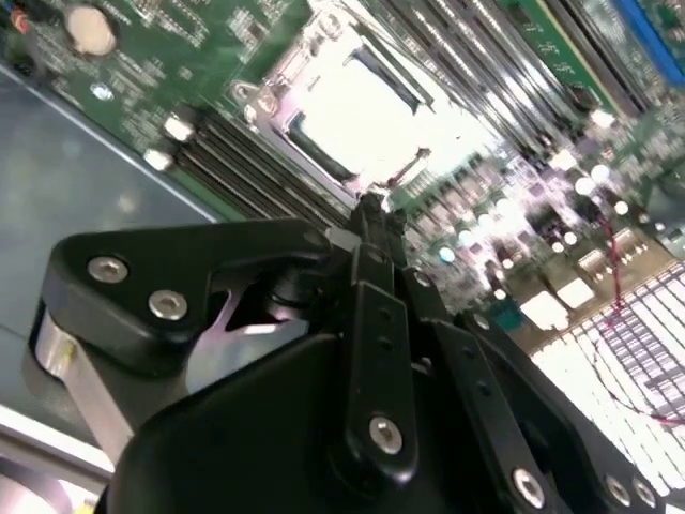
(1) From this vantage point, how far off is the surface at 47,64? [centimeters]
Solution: Around 20.1 centimeters.
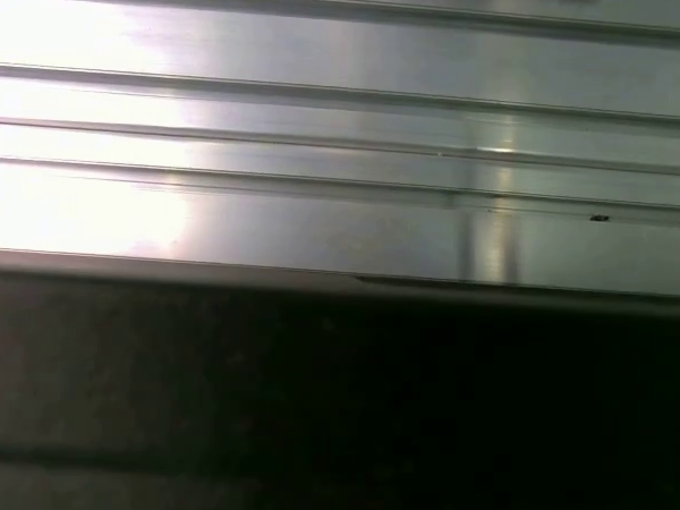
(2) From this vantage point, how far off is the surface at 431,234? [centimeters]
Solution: Around 20.2 centimeters.
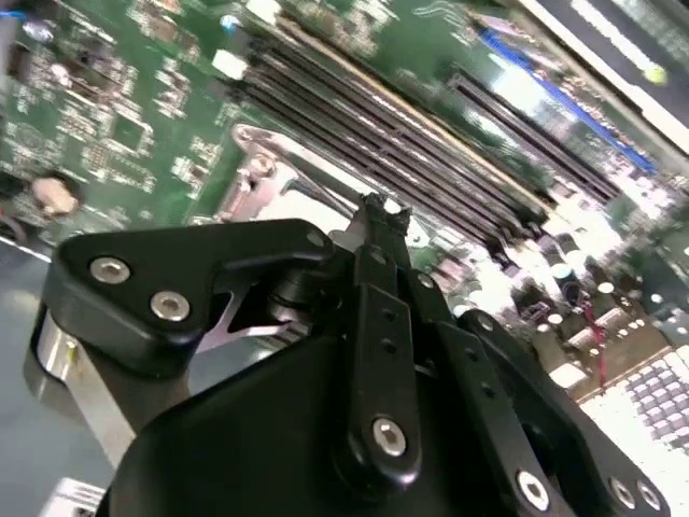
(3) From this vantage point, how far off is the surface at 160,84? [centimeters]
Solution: Around 17.6 centimeters.
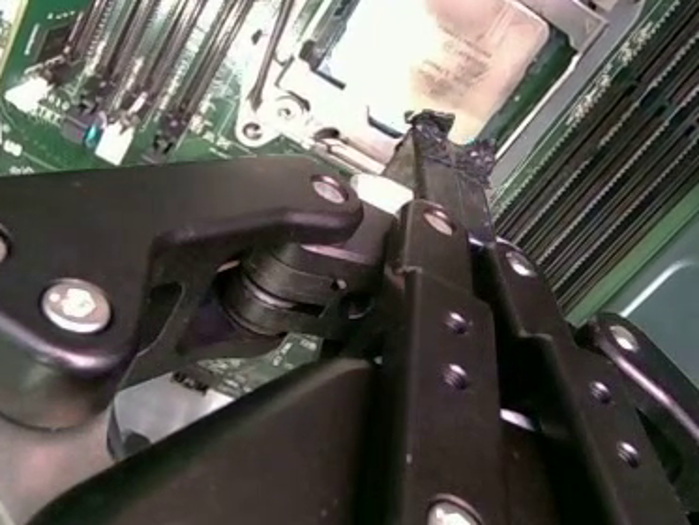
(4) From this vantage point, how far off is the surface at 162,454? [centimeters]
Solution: Around 6.8 centimeters.
